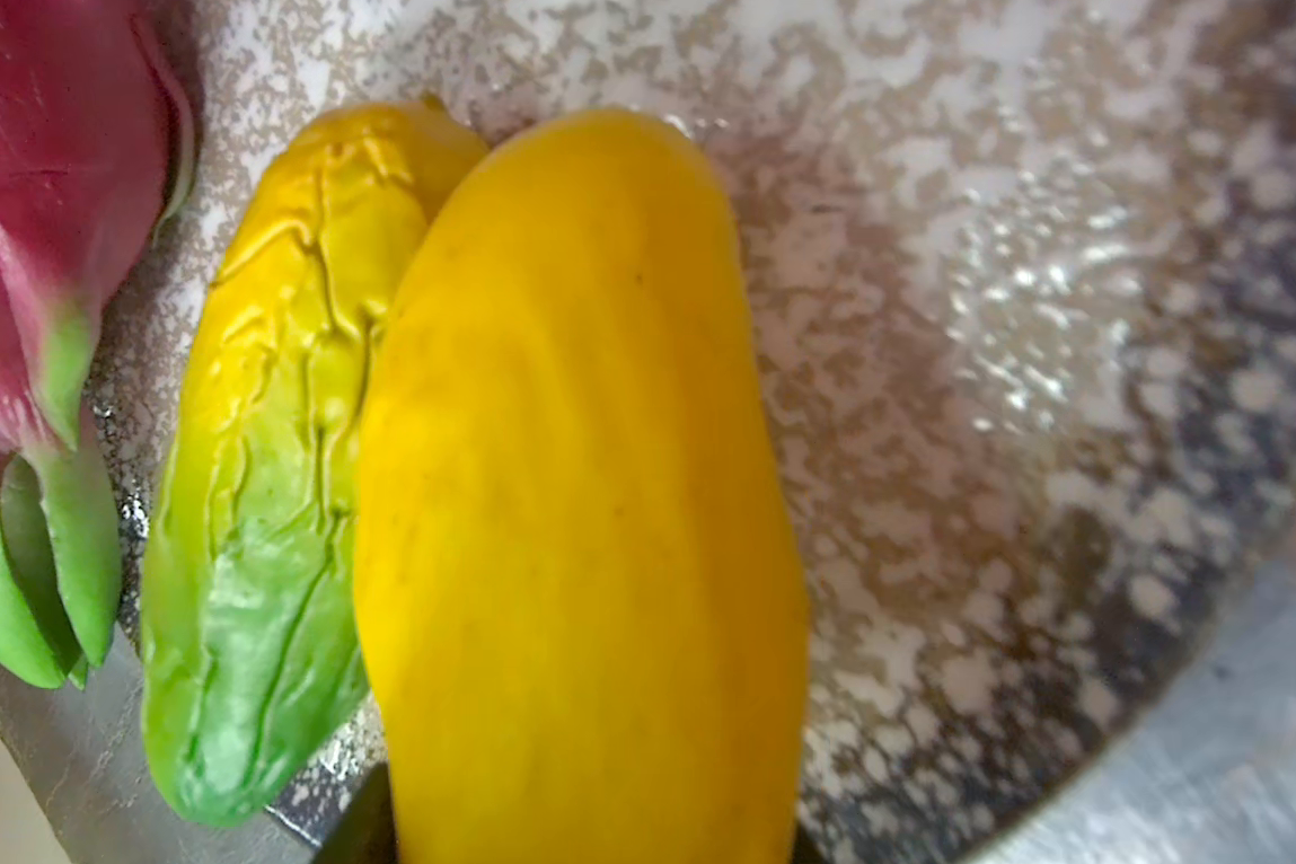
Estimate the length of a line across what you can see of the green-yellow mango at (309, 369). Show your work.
Physical span ≈ 12.1 cm
Opposite edges: (210, 825), (368, 105)
Apparent span = √((368 - 210)² + (825 - 105)²) = 737 px
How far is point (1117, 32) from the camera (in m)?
0.09
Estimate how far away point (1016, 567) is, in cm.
10.0
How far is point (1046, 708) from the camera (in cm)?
9.7
